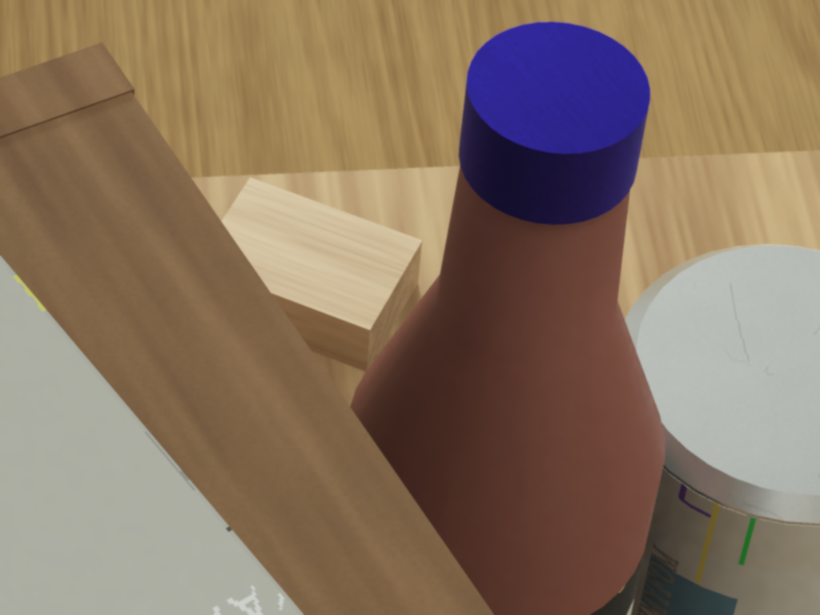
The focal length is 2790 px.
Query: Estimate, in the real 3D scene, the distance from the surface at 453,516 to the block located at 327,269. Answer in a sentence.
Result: The real-world distance between the surface at 453,516 and the block located at 327,269 is approximately 21.3 centimeters.
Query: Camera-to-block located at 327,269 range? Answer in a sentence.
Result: The camera is separated from the block located at 327,269 by 70.7 centimeters.
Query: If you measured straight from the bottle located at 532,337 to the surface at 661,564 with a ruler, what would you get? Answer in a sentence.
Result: The bottle located at 532,337 and the surface at 661,564 are 12.0 centimeters apart.
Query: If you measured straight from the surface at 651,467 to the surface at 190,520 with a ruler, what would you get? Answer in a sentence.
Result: Measured point to point, the surface at 651,467 and the surface at 190,520 are 16.6 centimeters apart.
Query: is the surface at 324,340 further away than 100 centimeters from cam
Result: no
